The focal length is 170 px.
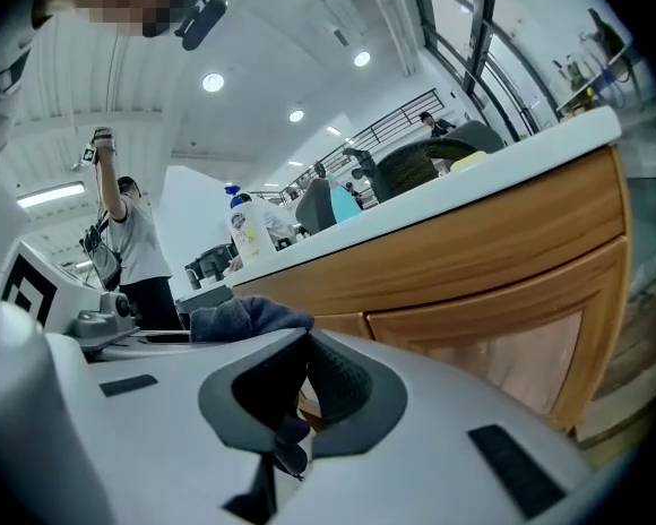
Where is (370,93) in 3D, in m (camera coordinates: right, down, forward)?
(1.479, -5.280, 3.908)

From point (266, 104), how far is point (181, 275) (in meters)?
4.950

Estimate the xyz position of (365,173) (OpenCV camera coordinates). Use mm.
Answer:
(105, -236, 420)

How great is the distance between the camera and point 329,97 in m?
3.993

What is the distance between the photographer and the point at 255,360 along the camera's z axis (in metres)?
0.065

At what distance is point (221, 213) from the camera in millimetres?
3460

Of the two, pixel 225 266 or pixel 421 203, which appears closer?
pixel 421 203

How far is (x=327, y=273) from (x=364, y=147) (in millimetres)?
6141

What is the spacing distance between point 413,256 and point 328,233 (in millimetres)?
84

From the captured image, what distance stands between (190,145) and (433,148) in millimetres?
6230

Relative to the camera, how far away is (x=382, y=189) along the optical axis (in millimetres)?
426

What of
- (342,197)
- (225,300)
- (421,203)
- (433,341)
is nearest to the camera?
(421,203)

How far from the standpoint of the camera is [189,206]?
2.921 metres

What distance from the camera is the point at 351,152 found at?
0.397 meters

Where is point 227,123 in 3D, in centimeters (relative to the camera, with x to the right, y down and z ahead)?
(-283.9, -399.5, 352.5)

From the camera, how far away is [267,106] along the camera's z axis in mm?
3567

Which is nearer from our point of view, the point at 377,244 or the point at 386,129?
the point at 377,244

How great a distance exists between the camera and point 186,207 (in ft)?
9.377

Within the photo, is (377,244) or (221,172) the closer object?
(377,244)

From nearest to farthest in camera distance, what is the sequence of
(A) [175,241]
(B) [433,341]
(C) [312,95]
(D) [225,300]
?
(B) [433,341], (D) [225,300], (A) [175,241], (C) [312,95]

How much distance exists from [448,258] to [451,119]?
6.078 metres

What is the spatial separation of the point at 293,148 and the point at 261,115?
72.95 inches

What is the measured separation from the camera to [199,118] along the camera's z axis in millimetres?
2918
